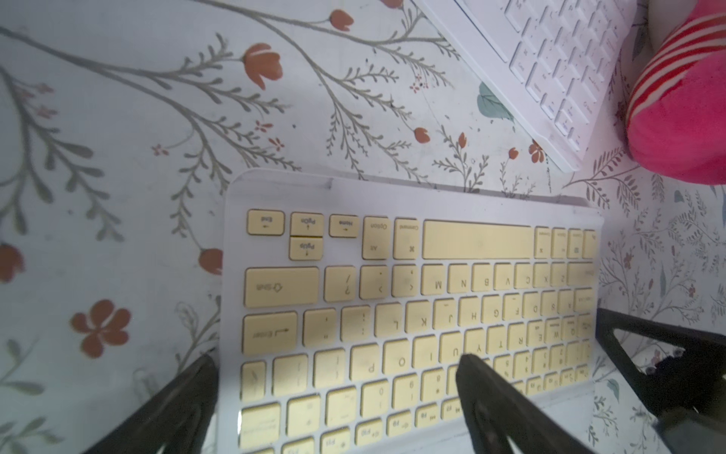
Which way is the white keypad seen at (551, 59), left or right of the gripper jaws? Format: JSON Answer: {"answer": "right"}
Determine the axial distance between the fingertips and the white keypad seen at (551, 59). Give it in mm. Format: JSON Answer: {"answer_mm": 115}
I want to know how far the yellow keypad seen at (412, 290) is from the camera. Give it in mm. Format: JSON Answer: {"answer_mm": 119}
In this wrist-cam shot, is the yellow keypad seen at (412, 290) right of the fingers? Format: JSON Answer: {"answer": true}
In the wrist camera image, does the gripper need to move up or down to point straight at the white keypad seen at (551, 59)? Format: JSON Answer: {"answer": "up"}
